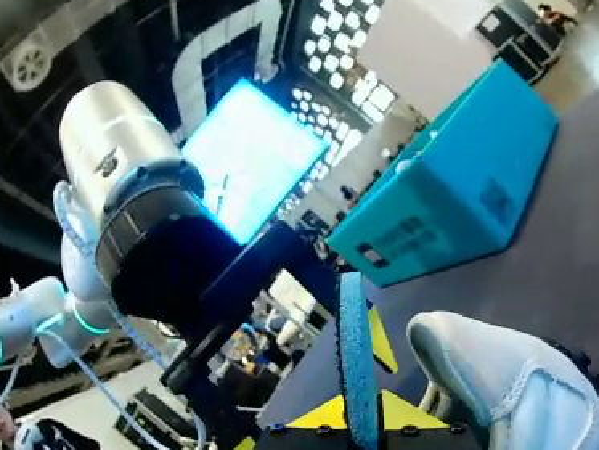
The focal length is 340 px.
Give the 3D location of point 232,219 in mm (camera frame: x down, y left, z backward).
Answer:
(-35, 359, -1775)

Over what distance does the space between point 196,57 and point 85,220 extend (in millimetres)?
6246

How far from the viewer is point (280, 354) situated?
10.923 ft

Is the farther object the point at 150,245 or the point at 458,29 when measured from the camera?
the point at 458,29

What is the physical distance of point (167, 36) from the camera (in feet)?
15.439

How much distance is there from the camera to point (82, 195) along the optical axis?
0.222 metres

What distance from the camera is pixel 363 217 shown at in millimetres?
478

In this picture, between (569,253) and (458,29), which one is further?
(458,29)

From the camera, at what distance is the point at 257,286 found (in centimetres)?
19.8

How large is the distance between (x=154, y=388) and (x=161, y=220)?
17.310 feet

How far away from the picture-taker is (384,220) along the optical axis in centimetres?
44.5

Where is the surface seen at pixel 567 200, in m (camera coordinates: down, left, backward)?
(-0.035, -0.265, -0.262)

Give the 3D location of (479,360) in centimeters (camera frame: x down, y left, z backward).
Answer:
(4.5, -5.9, -9.4)

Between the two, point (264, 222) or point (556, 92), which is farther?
point (556, 92)

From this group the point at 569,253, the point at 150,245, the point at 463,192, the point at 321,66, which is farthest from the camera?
the point at 321,66

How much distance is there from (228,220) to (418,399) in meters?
1.600

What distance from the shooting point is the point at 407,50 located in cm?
491.5

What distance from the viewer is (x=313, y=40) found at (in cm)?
632.7

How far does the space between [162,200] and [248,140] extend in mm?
1637

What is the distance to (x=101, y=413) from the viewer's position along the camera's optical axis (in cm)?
392.1

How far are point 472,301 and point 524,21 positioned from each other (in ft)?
18.762

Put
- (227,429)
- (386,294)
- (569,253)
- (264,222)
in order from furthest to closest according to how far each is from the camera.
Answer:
(264,222), (386,294), (569,253), (227,429)

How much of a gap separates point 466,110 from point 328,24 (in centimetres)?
682.3
